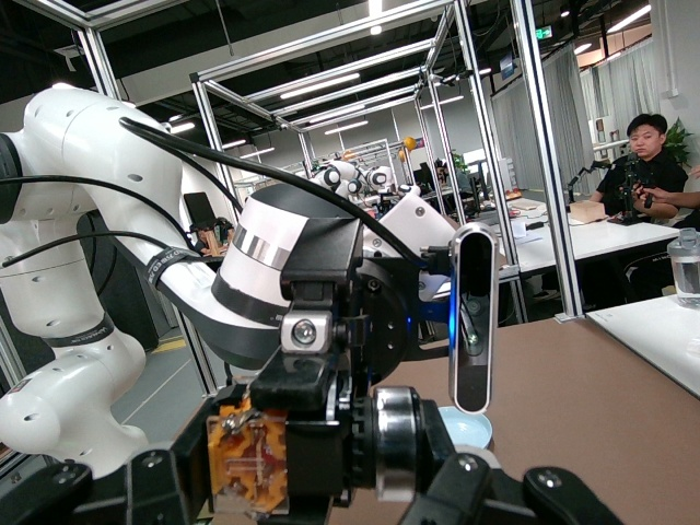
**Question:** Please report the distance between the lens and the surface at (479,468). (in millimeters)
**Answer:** 109 millimetres.

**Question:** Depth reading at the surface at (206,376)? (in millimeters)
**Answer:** 1439 millimetres.

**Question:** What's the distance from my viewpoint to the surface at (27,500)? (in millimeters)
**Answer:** 97 millimetres.

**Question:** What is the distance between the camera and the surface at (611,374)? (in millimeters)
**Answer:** 907 millimetres.

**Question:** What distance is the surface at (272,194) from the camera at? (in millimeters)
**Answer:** 247 millimetres.

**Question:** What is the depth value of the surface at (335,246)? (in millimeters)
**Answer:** 163 millimetres.

